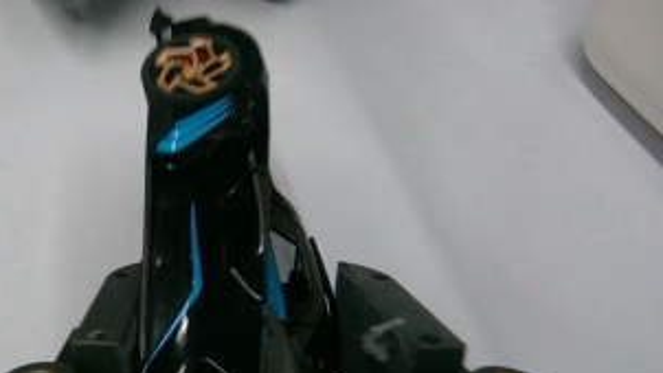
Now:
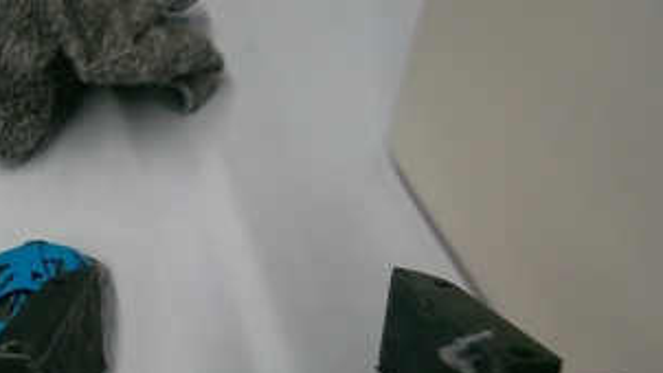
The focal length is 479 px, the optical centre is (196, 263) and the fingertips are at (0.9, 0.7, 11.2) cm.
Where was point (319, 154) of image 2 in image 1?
[470, 58]
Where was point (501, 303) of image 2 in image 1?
out of view
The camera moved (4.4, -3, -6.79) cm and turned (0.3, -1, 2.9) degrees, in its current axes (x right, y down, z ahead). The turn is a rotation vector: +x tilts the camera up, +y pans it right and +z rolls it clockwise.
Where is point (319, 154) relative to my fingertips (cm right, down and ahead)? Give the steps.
Match in image 1: (470, 58)
Lens distortion: small
Corrected for the turn = (470, 58) rotated by (-0.3, 1, -2.9) degrees = (470, 45)
Parallax in x = 470 - 319 = 151 px
Pixels from centre = 470 - 196 = 274 px
Depth = (focal length × move right - pixels from centre × move ahead) / parallax = (479 × 4.4 - 274 × (-6.79)) / 151 = (2107.6 - (-1860.46)) / 151 = 3968.06 / 151 = 26.3 cm
Right of the camera = (x - centre x) × depth / focal length = (319 - 196) × 26.3 / 479 = 6.8 cm
Down from the camera = (y - centre y) × depth / focal length = (154 - 263) × 26.3 / 479 = -6.0 cm
From the fingertips = (right, down, depth) - fingertips = (6.8, -6.0, 26.3) - (0.9, 0.7, 11.2) = (5.9, -6.7, 15.1) cm
Between the fingers? no
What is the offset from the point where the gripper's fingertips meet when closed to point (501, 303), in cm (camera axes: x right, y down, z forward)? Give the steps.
Match in image 1: out of view, so can't triangulate
Depth by eye ≈ 19.7 cm
Right of the camera ≈ 12.7 cm
Down from the camera ≈ 1.7 cm
From the fingertips = (right, down, depth) - fingertips = (12.7, 1.7, 19.7) - (0.9, 0.7, 11.2) = (11.8, 1.0, 8.5) cm
Between the fingers? no
